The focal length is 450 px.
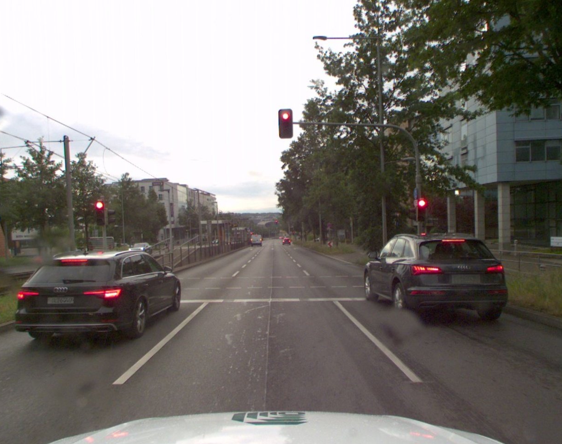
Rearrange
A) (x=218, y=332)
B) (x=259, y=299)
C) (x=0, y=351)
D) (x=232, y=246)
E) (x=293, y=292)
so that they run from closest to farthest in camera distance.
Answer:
1. (x=0, y=351)
2. (x=218, y=332)
3. (x=259, y=299)
4. (x=293, y=292)
5. (x=232, y=246)

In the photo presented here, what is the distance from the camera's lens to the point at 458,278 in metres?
7.78

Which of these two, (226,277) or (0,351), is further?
(226,277)

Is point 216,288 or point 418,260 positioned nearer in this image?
point 418,260

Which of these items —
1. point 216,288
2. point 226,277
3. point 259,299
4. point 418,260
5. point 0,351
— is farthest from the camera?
point 226,277

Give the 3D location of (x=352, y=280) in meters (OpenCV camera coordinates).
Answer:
(2.64, 2.18, 16.85)

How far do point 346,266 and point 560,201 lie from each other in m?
26.6

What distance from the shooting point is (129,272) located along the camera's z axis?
7.12 meters

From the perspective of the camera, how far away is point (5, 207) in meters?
37.8

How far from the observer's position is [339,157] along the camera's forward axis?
883 inches

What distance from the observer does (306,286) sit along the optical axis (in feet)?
49.5

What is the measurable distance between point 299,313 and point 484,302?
354 cm

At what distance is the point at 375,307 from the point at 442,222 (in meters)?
54.0

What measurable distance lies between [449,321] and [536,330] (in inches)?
54.0

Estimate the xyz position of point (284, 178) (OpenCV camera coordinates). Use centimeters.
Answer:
(38, -552, 5875)

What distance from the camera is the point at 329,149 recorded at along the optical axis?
25302 mm

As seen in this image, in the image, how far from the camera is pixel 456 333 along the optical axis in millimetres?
7236

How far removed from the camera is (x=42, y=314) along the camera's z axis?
626cm

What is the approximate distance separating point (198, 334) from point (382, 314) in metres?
3.89

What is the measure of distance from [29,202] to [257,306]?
148 ft

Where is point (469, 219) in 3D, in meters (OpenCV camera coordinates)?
(24.86, -0.20, 60.70)

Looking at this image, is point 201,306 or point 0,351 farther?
point 201,306

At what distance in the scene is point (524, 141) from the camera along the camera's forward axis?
132 feet
